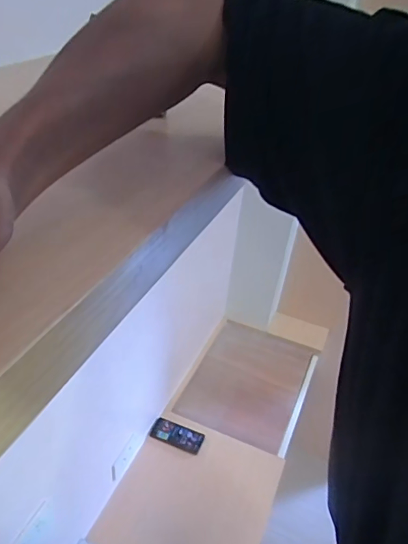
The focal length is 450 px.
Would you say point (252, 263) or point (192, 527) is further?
point (252, 263)

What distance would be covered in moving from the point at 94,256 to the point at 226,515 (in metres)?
1.267

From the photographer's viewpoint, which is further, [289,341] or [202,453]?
[289,341]

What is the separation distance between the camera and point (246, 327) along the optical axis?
1.807 meters

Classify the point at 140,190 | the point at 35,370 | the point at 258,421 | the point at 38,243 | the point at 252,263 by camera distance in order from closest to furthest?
the point at 35,370 < the point at 38,243 < the point at 140,190 < the point at 258,421 < the point at 252,263

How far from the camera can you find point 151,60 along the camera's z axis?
0.930ft

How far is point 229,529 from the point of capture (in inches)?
49.46

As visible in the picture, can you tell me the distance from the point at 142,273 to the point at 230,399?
4.225ft

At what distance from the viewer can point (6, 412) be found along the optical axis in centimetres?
17.5

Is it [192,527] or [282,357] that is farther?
[282,357]

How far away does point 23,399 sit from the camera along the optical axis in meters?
0.184

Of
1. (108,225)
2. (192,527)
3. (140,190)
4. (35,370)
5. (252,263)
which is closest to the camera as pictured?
(35,370)

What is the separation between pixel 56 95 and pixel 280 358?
1557 mm

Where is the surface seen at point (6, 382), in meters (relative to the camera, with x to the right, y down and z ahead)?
(-0.077, 0.043, 0.169)

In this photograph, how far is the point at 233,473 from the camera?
1.315 metres

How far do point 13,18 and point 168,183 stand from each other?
32.6 cm

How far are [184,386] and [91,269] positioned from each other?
1.357 m

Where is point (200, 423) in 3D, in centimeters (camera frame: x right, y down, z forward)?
(-1.1, 47.6, 138.9)

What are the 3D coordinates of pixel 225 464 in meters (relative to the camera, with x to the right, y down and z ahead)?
(0.066, 0.577, 1.318)

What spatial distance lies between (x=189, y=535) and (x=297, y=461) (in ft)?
2.561

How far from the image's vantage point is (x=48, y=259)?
9.15 inches

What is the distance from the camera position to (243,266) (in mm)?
1665

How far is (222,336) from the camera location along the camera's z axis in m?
1.744
